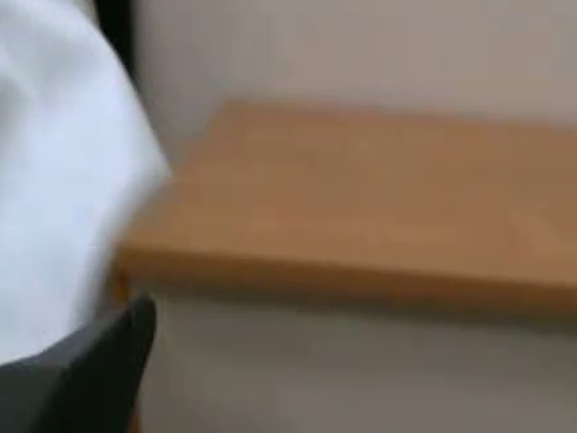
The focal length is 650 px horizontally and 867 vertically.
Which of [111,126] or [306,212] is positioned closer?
[111,126]

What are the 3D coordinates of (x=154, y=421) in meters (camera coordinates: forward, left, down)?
(0.422, 0.085, 0.100)

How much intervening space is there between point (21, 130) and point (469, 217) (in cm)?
32.9

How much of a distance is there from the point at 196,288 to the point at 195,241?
24mm

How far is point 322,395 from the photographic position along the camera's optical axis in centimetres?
39.8

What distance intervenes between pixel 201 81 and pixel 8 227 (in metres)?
0.589

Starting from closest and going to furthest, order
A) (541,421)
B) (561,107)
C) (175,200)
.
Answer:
1. (541,421)
2. (175,200)
3. (561,107)

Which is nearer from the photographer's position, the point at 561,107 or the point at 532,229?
the point at 532,229

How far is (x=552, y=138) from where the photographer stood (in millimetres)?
603

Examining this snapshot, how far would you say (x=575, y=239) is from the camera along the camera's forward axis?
1.278 feet

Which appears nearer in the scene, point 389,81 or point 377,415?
point 377,415

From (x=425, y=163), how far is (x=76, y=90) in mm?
413

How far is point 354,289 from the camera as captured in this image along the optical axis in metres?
0.360

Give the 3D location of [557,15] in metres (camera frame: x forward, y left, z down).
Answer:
(0.635, -0.270, -0.151)

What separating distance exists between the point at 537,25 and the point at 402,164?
9.14 inches

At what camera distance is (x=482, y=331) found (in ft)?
1.217

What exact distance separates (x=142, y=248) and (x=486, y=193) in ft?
0.792

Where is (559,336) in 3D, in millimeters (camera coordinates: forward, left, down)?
(364, -160, 53)

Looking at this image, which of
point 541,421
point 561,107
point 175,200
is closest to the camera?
point 541,421

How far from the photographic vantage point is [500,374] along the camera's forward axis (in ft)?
1.234

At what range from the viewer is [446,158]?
1.766 feet

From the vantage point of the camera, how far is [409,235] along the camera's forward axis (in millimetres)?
395

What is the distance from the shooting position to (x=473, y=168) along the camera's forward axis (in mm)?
511
